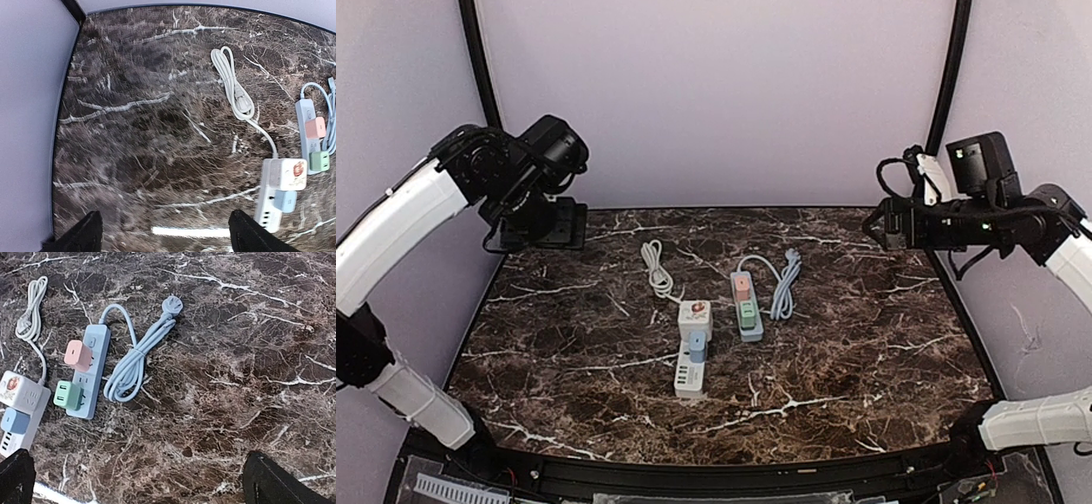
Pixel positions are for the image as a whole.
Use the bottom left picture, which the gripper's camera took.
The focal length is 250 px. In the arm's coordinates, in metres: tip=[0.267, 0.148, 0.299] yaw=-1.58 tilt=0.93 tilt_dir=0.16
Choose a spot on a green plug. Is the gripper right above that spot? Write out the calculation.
Green plug: pixel (67, 394)
Spot straight below the gripper: (182, 458)
Offset right in the picture ≈ -0.164 m
Offset up in the picture ≈ 0.096 m
Picture right, in the arm's axes = (cos(yaw), sin(yaw)) = (cos(-1.58), sin(-1.58)) = (-0.009, -1.000)
Picture up, in the arm's axes = (-sin(yaw), cos(yaw)) = (1.000, -0.009)
Move = offset right × picture right + offset up × picture up = -0.164 × (-0.009, -1.000) + 0.096 × (1.000, -0.009) = (0.097, 0.163) m
New position = tip + move = (0.267, 0.148) + (0.097, 0.163) = (0.364, 0.311) m
Length of the move = √(0.097² + 0.163²) = 0.190 m
Lined up (within 0.02 m)? 0.190 ≥ 0.02, so no
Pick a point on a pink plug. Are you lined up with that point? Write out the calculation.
Pink plug: pixel (79, 355)
Spot straight below the gripper: (182, 458)
Offset right in the picture ≈ -0.151 m
Offset up in the picture ≈ 0.163 m
Picture right, in the arm's axes = (cos(yaw), sin(yaw)) = (cos(-1.58), sin(-1.58)) = (-0.009, -1.000)
Picture up, in the arm's axes = (-sin(yaw), cos(yaw)) = (1.000, -0.009)
Move = offset right × picture right + offset up × picture up = -0.151 × (-0.009, -1.000) + 0.163 × (1.000, -0.009) = (0.164, 0.150) m
New position = tip + move = (0.267, 0.148) + (0.164, 0.150) = (0.431, 0.298) m
Length of the move = √(0.164² + 0.150²) = 0.222 m
Lined up (within 0.02 m)? 0.222 ≥ 0.02, so no
